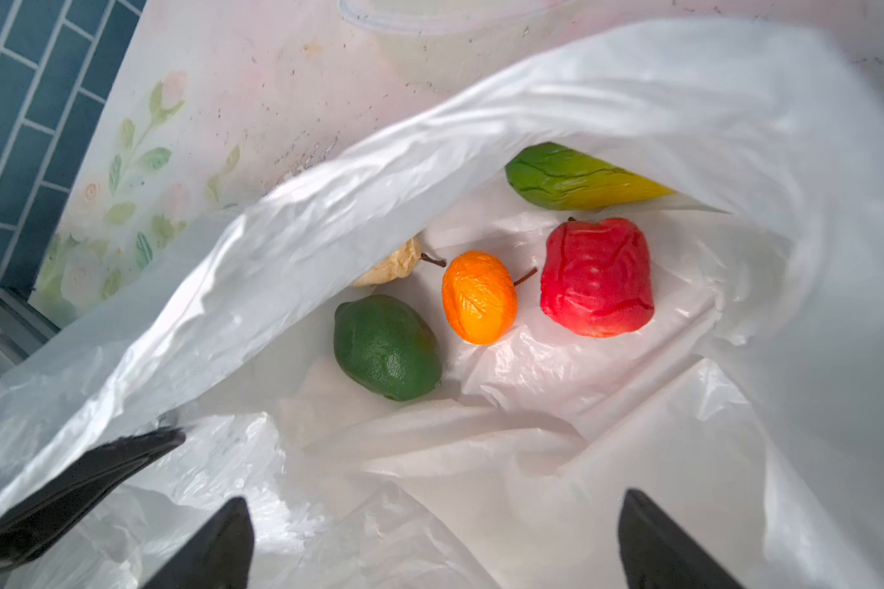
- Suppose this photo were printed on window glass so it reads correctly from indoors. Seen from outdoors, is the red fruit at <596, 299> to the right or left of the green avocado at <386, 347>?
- left
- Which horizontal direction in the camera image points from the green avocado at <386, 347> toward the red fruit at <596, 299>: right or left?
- right
